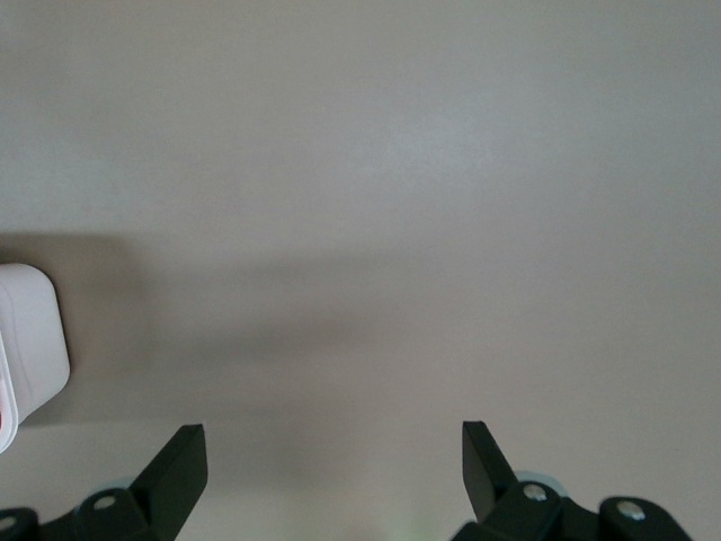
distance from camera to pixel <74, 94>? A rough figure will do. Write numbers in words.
fifty-six centimetres
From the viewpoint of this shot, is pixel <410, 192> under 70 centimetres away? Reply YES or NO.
YES
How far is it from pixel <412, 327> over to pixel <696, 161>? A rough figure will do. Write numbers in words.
forty-three centimetres
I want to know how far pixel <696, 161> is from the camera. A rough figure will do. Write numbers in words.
fifty-six centimetres
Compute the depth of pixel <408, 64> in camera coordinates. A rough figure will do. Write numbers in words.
fifty-five centimetres
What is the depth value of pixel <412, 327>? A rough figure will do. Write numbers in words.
sixty-one centimetres
